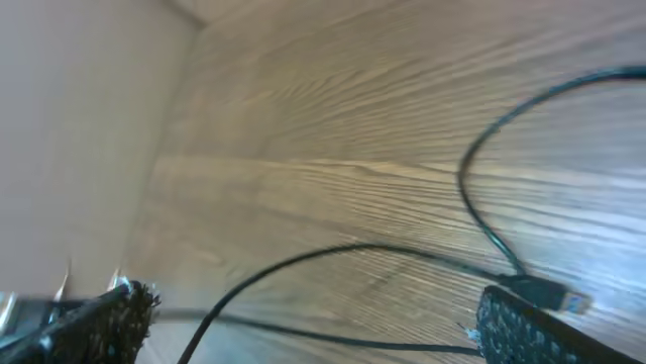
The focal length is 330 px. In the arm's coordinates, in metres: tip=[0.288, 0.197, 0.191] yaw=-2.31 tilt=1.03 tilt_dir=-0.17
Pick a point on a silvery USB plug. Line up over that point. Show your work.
Silvery USB plug: pixel (567, 299)
Going straight down, the gripper lands at: (506, 308)
Gap right in the picture ≈ 0.038 m
Gap up in the picture ≈ 0.005 m
Picture right, in the arm's axes = (cos(yaw), sin(yaw)) = (cos(-2.31), sin(-2.31)) = (-0.674, -0.739)
Picture up, in the arm's axes = (-sin(yaw), cos(yaw)) = (0.739, -0.674)
Move = gap right * picture right + gap up * picture up = 0.038 * (-0.674, -0.739) + 0.005 * (0.739, -0.674) = (-0.022, -0.031) m
New position = tip + move = (0.288, 0.197) + (-0.022, -0.031) = (0.266, 0.166) m
Length of the move = sqrt((-0.022)^2 + (-0.031)^2) = 0.038 m
Lined up to begin with (within 0.02 m)? 0.038 >= 0.02, so no
